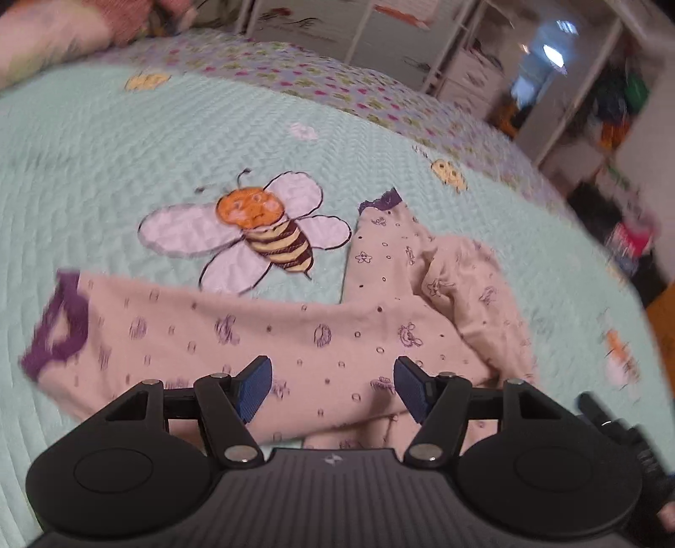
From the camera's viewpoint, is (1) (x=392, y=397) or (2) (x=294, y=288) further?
(2) (x=294, y=288)

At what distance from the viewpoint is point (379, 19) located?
1391 mm

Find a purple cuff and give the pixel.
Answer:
[59,325]

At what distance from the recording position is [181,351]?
16.1 centimetres

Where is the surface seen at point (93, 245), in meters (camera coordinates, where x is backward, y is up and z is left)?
(-0.180, 0.029, 0.175)

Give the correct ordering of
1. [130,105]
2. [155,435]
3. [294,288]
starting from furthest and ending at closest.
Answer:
[130,105] → [294,288] → [155,435]

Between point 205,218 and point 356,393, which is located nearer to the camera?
point 356,393

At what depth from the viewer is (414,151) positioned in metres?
0.510

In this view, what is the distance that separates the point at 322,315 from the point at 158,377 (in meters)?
0.107

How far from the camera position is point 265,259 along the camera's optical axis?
0.748ft

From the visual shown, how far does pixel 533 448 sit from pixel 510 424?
0.037 ft

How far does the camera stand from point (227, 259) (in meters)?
0.216

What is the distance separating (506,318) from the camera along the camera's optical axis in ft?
0.854

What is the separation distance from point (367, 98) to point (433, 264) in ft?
1.947

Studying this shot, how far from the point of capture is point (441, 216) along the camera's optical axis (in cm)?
38.0

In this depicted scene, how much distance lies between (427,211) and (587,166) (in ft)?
7.522

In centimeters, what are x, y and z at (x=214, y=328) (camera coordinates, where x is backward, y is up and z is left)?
(-17.8, -2.6, 7.0)

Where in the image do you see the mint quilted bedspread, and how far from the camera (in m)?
(106, 169), 0.234 m

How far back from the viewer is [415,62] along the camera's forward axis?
1.593 meters
